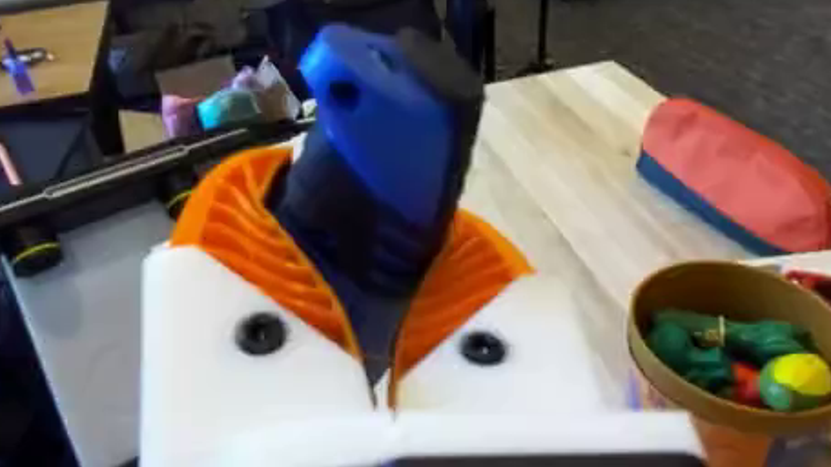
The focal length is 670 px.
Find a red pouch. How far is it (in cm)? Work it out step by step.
Position in the image: (740, 181)
Edges: (716, 226), (772, 141)
Size in the image = sqrt((772 - 716)^2 + (226 - 141)^2) = 102 px
Physical size: about 10.0 cm
Depth = focal length * physical size / size in the image = 670 * 10.0 / 102 = 65.7 cm
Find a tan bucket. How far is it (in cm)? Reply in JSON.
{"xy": [740, 363], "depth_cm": 46.5}
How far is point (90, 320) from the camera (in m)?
0.280
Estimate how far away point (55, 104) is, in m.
1.338
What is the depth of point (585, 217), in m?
0.715
